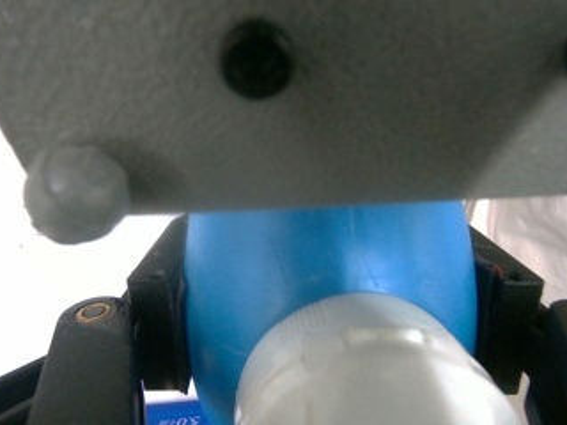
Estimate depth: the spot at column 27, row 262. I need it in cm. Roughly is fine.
It's about 30 centimetres away.

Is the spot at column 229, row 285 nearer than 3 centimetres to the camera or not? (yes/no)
no

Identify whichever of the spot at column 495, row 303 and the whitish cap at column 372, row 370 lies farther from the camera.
That would be the spot at column 495, row 303.

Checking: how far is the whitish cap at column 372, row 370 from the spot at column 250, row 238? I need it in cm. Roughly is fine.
Looks like 3 centimetres.

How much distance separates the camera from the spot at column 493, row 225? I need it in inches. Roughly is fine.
About 16 inches from the camera.

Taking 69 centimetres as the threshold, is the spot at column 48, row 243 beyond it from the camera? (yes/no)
no

